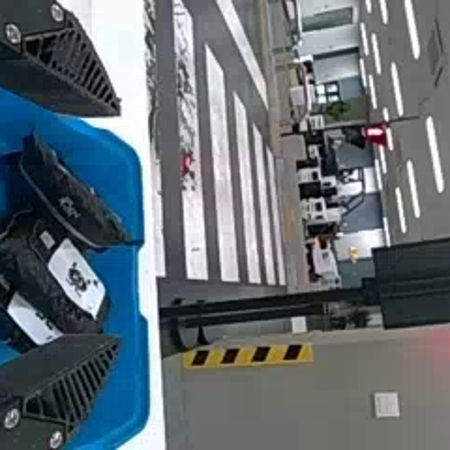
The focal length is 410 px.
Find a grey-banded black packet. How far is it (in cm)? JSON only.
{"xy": [72, 201], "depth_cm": 36.8}
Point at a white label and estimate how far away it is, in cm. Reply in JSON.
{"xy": [79, 282], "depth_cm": 37.4}
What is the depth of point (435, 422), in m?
2.136
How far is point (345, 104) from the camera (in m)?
8.101
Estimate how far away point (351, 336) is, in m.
2.511
